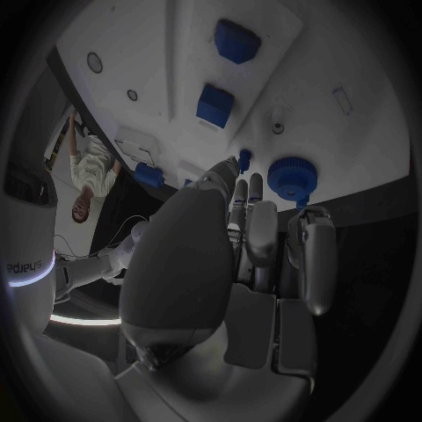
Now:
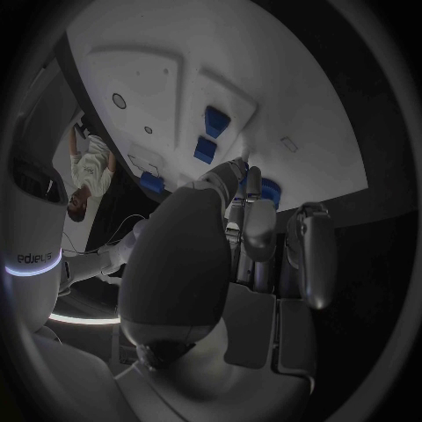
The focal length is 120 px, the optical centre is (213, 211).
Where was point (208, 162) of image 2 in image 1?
[220, 124]
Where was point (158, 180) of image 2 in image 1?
[155, 172]
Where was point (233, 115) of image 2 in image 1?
[266, 33]
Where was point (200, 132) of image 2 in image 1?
[206, 76]
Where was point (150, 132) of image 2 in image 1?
[135, 98]
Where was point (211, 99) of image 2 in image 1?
[225, 8]
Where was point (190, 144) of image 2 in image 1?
[191, 101]
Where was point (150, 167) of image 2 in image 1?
[142, 153]
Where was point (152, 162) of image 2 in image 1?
[143, 145]
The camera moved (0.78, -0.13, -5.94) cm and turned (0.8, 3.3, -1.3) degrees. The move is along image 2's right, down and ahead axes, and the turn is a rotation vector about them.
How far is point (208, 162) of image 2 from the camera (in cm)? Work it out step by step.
Match in image 1: (220, 124)
Lens distortion: too large to triangulate
Estimated depth ≈ 13.2 cm
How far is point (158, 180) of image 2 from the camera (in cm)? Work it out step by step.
Match in image 1: (155, 172)
Lens distortion: too large to triangulate
Estimated depth ≈ 27.7 cm
